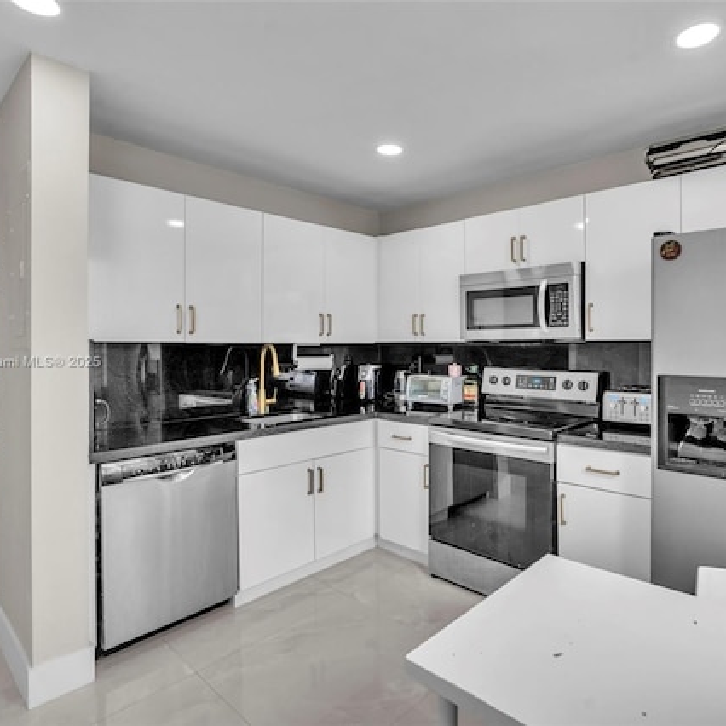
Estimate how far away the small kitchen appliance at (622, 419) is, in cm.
266.6
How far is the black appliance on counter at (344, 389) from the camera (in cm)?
354.3
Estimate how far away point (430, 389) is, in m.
3.309
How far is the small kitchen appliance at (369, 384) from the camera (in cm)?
366.4
